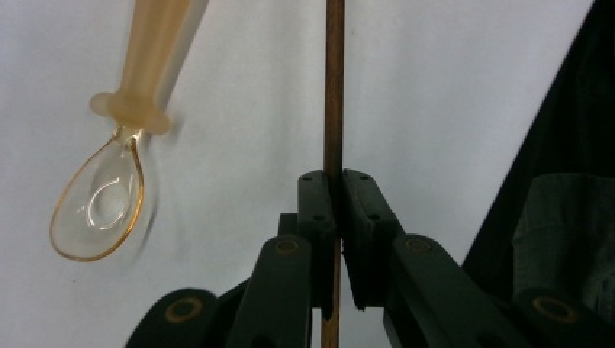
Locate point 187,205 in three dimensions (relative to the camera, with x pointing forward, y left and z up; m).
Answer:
(0.128, 0.049, -0.013)

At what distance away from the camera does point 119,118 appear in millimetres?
110

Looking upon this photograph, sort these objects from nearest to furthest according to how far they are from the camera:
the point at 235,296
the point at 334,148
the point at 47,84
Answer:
the point at 235,296 → the point at 334,148 → the point at 47,84

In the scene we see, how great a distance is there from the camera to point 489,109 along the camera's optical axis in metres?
0.135

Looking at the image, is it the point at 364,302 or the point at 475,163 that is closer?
the point at 364,302

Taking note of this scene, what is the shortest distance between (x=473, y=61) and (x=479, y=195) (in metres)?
0.058

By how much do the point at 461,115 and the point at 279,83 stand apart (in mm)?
78

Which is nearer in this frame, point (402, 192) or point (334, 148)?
point (334, 148)

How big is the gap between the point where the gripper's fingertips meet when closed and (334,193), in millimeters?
15

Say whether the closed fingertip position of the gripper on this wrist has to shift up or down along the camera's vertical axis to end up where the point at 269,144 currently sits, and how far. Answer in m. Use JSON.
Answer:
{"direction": "up", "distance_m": 0.020}

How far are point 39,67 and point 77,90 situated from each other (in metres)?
0.015

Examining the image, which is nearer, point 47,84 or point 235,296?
point 235,296

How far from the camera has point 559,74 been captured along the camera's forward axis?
0.136m

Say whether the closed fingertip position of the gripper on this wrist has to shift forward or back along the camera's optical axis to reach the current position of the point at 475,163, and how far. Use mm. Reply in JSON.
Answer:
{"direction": "forward", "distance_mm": 24}

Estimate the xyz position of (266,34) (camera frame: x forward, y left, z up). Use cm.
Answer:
(12.1, 1.6, 5.4)

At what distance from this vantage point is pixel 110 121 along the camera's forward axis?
12.0 centimetres

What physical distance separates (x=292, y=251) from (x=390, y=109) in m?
0.085

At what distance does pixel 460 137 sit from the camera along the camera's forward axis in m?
0.135

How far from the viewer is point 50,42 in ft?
0.375

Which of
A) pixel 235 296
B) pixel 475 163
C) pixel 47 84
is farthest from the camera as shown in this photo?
pixel 475 163

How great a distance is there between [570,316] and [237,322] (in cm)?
5.5

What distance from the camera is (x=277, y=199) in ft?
0.430

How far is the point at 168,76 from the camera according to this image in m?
0.119

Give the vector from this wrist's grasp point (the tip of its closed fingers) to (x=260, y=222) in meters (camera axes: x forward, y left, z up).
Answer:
(0.018, 0.029, -0.013)

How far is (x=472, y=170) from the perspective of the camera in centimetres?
13.8

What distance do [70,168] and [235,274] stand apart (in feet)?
0.253

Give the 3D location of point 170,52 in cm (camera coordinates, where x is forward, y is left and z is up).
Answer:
(11.4, 5.0, 4.4)
